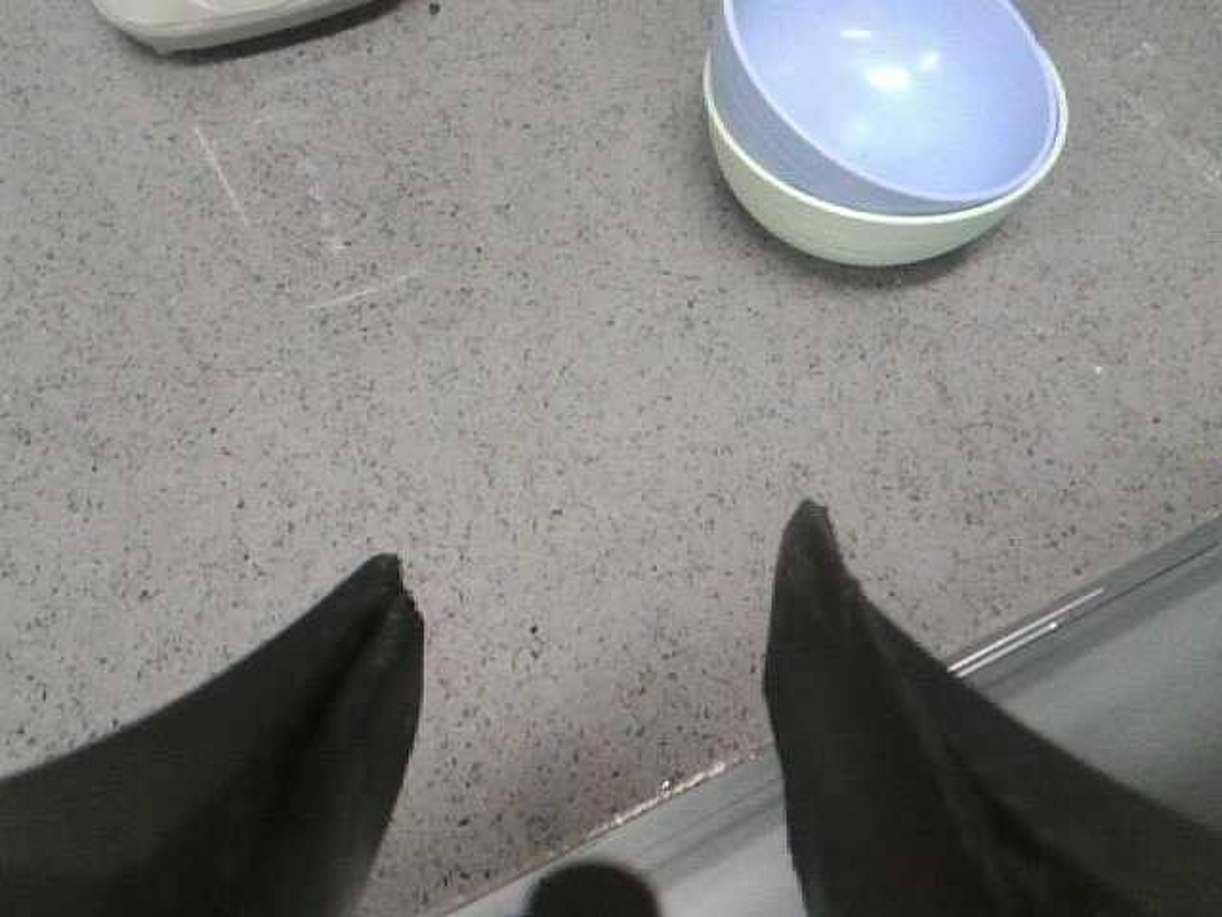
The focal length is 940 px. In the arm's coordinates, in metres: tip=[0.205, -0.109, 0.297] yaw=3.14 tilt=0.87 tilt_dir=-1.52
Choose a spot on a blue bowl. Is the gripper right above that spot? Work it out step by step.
Blue bowl: at (884, 106)
Going straight down, the gripper lands at: (619, 838)
Offset right in the image ≈ 0.109 m
Offset up in the image ≈ 0.286 m
Image right, in the arm's axes = (cos(yaw), sin(yaw)) = (cos(3.14), sin(3.14)) = (-1.000, 0.002)
Image up, in the arm's axes = (-sin(yaw), cos(yaw)) = (-0.002, -1.000)
Move = offset right × image right + offset up × image up = 0.109 × (-1.000, 0.002) + 0.286 × (-0.002, -1.000) = (-0.110, -0.286) m
New position = tip + move = (0.205, -0.109) + (-0.110, -0.286) = (0.095, -0.395) m
Length of the move = √((-0.110)² + (-0.286)²) = 0.306 m
Lined up (within 0.02 m)? 0.306 ≥ 0.02, so no
